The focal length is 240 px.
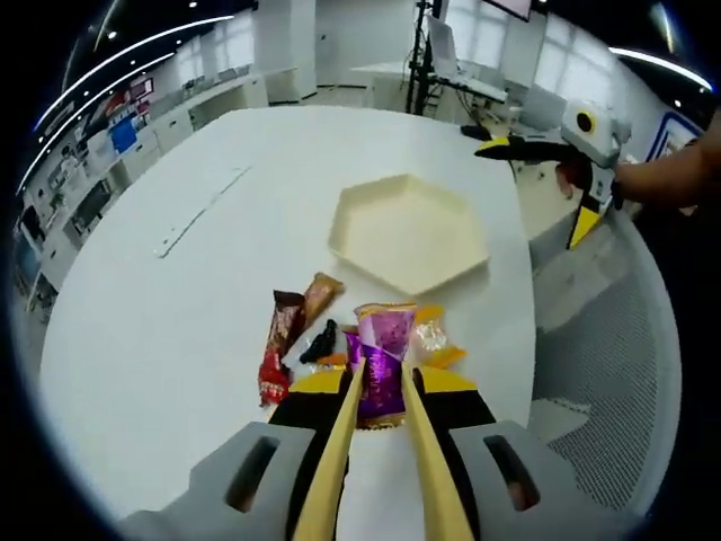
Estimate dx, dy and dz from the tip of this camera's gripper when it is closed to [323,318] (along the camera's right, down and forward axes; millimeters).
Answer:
(-57, 5, 128)

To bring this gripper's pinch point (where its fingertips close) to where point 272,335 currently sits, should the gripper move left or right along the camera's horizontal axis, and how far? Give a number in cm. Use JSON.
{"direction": "left", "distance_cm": 10.4}

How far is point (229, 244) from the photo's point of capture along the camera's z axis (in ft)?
1.022

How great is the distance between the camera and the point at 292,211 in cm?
35.5

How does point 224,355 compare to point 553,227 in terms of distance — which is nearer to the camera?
point 224,355

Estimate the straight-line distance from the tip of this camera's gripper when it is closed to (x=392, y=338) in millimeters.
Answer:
22

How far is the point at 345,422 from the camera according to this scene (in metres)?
0.066

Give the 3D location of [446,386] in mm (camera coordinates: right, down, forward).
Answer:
(27, 47, 85)

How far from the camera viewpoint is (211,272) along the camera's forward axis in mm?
280

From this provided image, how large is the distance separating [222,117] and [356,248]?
1057 mm

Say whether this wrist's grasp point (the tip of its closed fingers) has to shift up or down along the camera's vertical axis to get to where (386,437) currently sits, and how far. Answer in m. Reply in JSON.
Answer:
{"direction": "down", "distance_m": 0.108}

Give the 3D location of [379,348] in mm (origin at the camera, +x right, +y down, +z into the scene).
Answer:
(0, 48, 136)

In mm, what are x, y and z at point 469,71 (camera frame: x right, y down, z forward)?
(926, -1995, 1678)

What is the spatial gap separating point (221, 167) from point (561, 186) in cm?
68.7

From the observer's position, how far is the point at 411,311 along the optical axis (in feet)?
0.512

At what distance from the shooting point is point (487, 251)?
27.7 centimetres

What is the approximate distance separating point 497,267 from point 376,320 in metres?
0.230

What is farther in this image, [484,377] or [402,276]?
[402,276]

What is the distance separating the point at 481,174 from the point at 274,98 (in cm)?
428.2

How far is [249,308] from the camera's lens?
25.3 cm

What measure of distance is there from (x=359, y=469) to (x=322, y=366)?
10.9 cm

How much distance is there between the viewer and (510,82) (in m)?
2.538

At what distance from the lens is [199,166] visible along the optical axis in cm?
47.1

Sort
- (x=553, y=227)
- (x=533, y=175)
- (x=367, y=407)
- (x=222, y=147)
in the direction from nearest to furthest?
(x=367, y=407)
(x=553, y=227)
(x=222, y=147)
(x=533, y=175)

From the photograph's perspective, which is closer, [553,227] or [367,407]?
[367,407]

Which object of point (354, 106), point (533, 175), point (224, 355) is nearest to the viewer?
point (224, 355)

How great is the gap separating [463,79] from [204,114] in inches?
128.66
